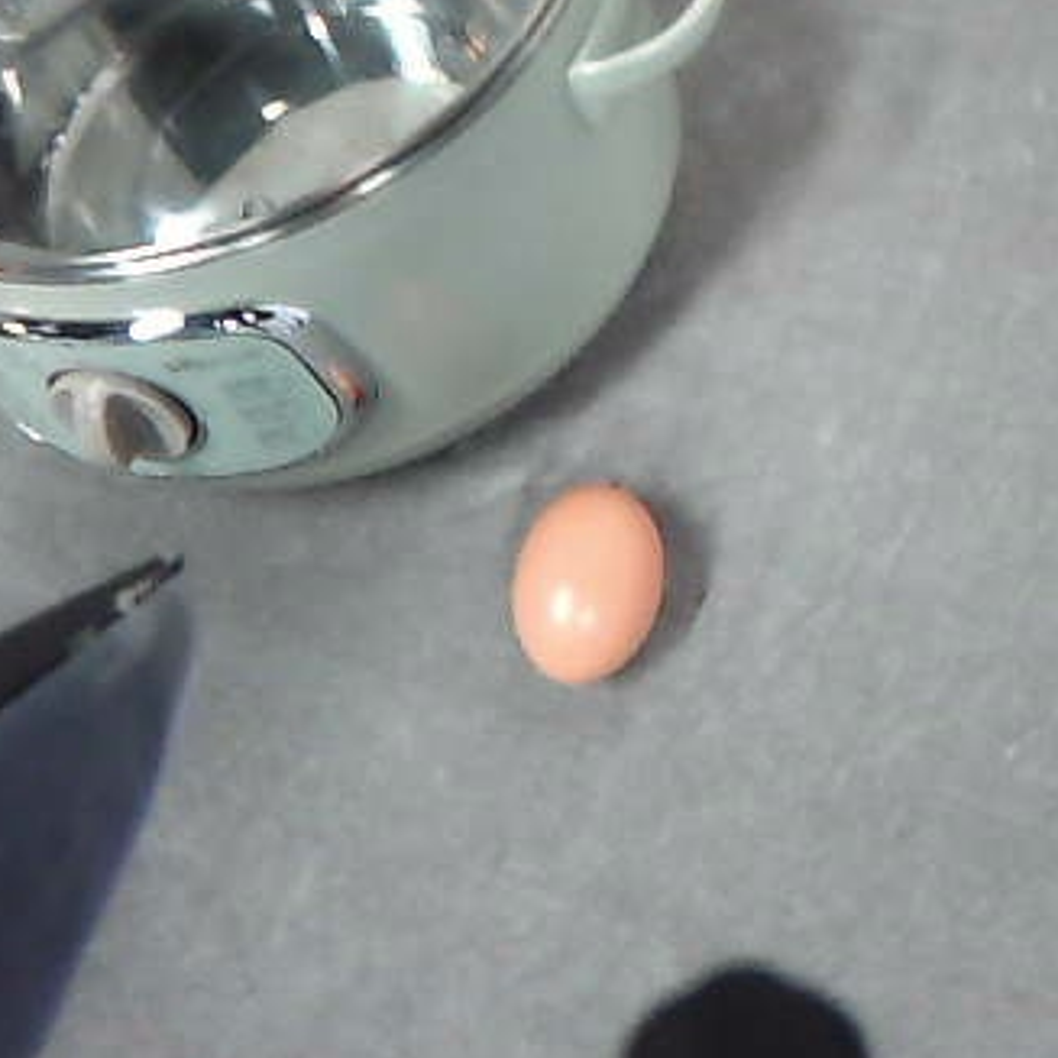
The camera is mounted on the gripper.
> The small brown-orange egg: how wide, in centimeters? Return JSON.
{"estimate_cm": 4.3}
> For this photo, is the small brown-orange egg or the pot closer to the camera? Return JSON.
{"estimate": "small brown-orange egg"}
